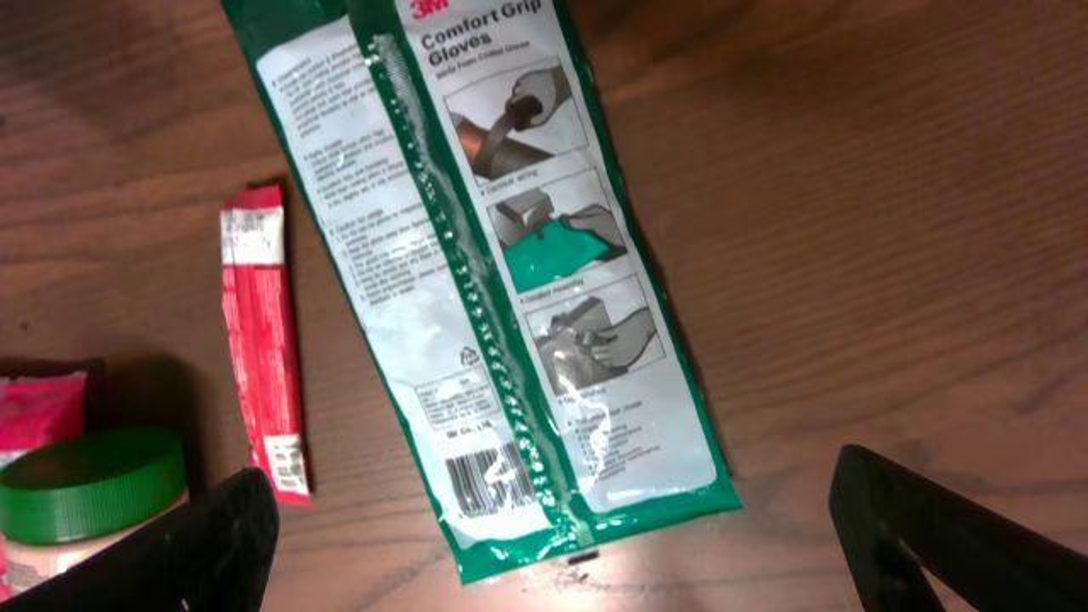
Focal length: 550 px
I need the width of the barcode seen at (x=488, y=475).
3.5 cm

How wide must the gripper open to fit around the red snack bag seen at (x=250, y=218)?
2.9 cm

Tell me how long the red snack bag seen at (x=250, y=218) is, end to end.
14.7 cm

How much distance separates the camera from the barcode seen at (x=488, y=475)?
25.3 cm

